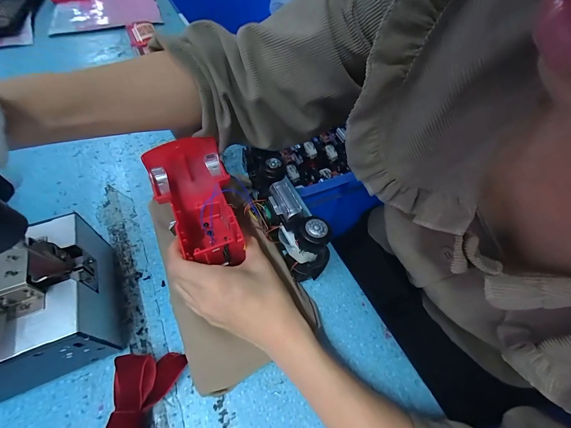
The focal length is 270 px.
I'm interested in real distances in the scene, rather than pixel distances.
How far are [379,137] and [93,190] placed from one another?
0.389 m

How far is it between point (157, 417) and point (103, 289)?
14.4 cm

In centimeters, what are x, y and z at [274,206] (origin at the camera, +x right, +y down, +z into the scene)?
(-1.2, -0.8, 30.2)

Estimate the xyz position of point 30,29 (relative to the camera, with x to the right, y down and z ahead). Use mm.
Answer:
(-607, -439, 639)

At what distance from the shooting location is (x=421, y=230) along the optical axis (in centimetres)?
26.5

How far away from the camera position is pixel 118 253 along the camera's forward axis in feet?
1.086

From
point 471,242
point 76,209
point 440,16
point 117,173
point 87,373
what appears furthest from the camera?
point 117,173

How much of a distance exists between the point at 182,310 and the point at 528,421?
0.301m

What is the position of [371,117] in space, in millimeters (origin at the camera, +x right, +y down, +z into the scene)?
(61, -68, 189)

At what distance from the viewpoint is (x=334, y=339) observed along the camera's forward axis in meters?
0.283

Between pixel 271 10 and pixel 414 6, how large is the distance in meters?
1.158

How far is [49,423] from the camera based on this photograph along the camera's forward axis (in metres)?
0.236

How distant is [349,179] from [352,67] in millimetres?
236

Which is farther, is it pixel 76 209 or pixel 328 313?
pixel 76 209

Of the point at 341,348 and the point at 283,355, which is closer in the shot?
the point at 283,355

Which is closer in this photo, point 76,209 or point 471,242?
point 471,242

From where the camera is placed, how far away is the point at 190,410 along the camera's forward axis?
24.6 cm

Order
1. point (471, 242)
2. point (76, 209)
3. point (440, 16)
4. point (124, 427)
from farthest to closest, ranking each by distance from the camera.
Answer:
point (76, 209) > point (124, 427) > point (471, 242) > point (440, 16)

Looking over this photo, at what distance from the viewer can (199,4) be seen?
3.253 ft

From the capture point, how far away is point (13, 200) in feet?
1.188

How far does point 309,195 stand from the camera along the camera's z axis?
0.423 metres

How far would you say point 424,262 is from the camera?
10.69 inches

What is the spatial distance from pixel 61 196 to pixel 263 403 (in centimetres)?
37.8
